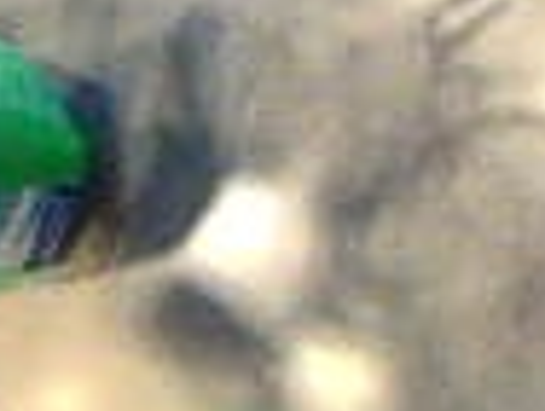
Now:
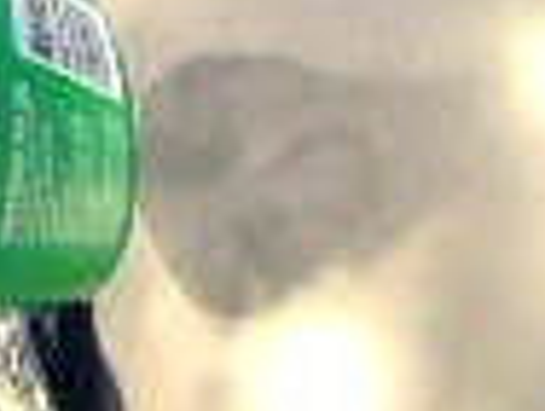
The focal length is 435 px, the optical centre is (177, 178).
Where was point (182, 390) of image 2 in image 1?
out of view
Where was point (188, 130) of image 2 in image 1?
out of view
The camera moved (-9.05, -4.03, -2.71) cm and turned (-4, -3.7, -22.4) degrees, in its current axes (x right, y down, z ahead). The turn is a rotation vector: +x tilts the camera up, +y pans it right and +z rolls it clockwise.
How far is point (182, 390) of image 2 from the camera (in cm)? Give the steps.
Match in image 1: out of view, so can't triangulate
Depth by eye ≈ 18.4 cm
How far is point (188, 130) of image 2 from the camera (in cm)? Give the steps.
Match in image 1: out of view, so can't triangulate
Depth by eye ≈ 20.4 cm
